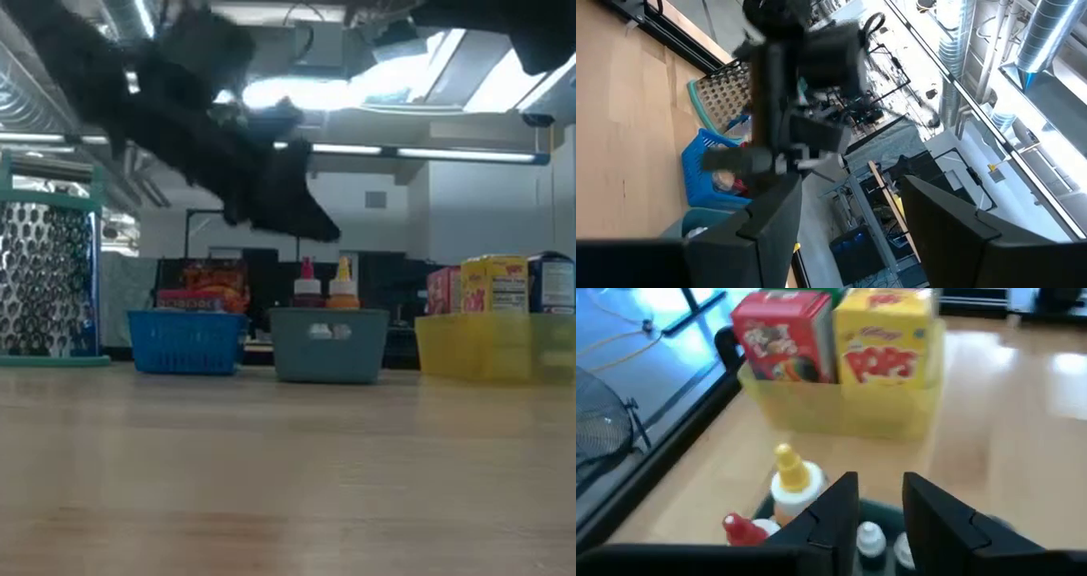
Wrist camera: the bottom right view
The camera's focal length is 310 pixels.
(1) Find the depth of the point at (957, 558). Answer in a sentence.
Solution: Along the camera's viewing axis, the point at (957, 558) is 6.1 centimeters out.
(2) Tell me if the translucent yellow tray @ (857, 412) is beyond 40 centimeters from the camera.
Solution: no
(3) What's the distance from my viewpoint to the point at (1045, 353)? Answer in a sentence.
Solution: The point at (1045, 353) lies at roughly 35.3 centimeters from the camera.
